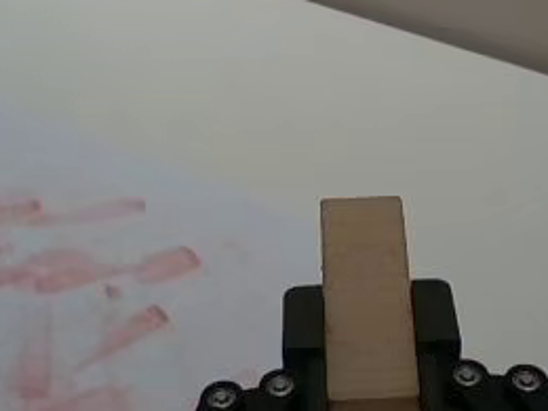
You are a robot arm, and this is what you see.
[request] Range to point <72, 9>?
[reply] 16.4 inches from the camera.
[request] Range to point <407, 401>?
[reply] 6.1 inches from the camera.
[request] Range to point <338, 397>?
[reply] 6.2 inches from the camera.
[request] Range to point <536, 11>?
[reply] 15.1 inches from the camera.
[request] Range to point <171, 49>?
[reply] 15.7 inches from the camera.
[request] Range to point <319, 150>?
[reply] 14.0 inches from the camera.
